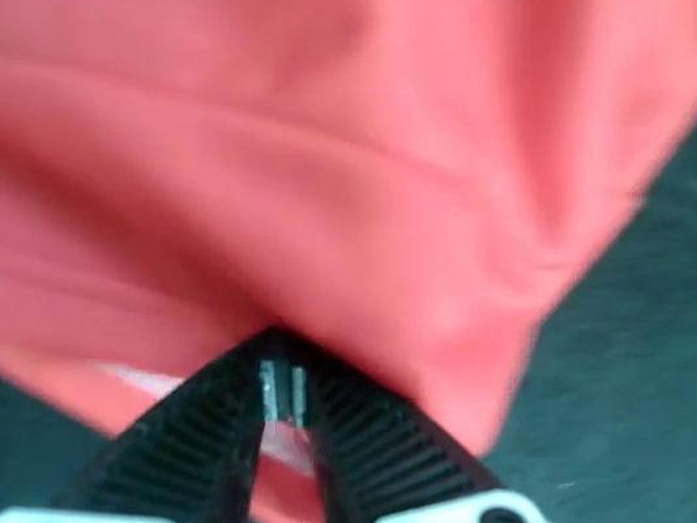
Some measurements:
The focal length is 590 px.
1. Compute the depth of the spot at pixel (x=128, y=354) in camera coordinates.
5.1 in
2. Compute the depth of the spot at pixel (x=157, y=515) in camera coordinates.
3.1 in
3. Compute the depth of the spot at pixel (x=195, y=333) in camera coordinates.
5.2 in
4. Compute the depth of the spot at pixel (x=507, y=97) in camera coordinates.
5.3 in
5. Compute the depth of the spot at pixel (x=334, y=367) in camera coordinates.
4.5 in
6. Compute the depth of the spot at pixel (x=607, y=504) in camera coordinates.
6.1 in
